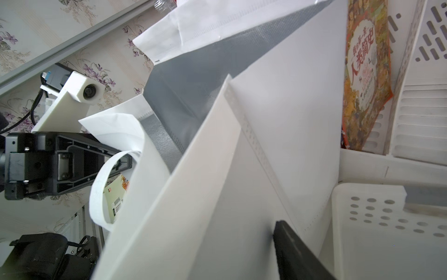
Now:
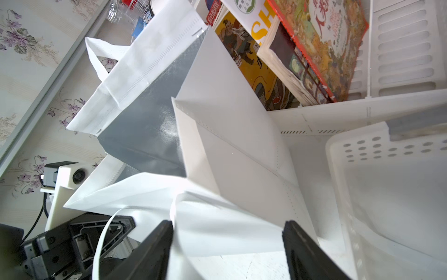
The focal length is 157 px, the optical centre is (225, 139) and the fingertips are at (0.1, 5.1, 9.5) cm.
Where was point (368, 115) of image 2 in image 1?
[384, 175]
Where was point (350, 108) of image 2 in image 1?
[367, 161]
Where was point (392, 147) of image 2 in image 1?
[403, 218]
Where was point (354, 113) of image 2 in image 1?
[369, 168]
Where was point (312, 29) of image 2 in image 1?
[346, 73]
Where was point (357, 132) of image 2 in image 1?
[370, 188]
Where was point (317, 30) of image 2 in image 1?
[350, 76]
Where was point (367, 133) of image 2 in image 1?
[381, 192]
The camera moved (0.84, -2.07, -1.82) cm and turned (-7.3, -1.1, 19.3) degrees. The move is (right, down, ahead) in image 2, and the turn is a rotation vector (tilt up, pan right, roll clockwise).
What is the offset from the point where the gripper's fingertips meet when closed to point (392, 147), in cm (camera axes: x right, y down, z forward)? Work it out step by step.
In image 1: (403, 218)
Lens distortion: small
Without the rotation = (403, 218) rotated by (7.3, 1.1, -19.3) degrees = (417, 134)
Parallax in x = 417 - 392 = 25 px
Pixels from centre = 417 - 225 = 192 px
Depth = (focal length * move right - pixels from centre * move ahead) / parallax = (157 * 0.84 - 192 * (-1.82)) / 25 = (131.88 - (-349.44)) / 25 = 481.32 / 25 = 19.3 cm
Right of the camera = (x - centre x) * depth / focal length = (392 - 225) * 19.3 / 157 = 20.5 cm
Down from the camera = (y - centre y) * depth / focal length = (147 - 139) * 19.3 / 157 = 1.0 cm
Offset = (right, down, depth) - fingertips = (20.5, 1.0, 19.3) - (0.1, 5.1, 9.5) = (20.4, -4.1, 9.8) cm
Between the fingers? no
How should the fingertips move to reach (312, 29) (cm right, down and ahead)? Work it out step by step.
In image 1: (346, 73)
Lens distortion: small, but non-square pixels can throw off triangulation
Estimated depth: about 21.2 cm
Right of the camera: about 11.9 cm
Down from the camera: about -13.8 cm
Offset = (right, down, depth) - fingertips = (11.9, -13.8, 21.2) - (0.1, 5.1, 9.5) = (11.8, -18.9, 11.7) cm
Between the fingers? no
